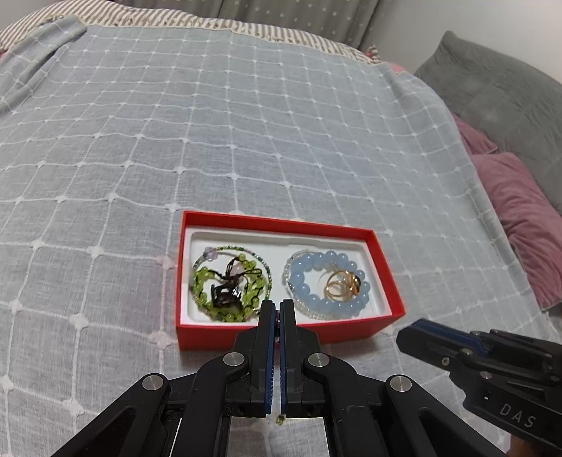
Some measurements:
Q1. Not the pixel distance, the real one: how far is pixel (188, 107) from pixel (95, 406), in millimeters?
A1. Close to 486 mm.

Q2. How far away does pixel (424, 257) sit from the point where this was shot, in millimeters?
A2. Close to 346 mm.

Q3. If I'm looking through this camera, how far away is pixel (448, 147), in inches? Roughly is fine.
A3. About 22 in.

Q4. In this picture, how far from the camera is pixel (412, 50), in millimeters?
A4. It's about 1332 mm away.

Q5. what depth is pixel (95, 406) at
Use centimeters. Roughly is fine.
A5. It's about 12 cm away.

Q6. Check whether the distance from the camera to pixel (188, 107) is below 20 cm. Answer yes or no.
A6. No.

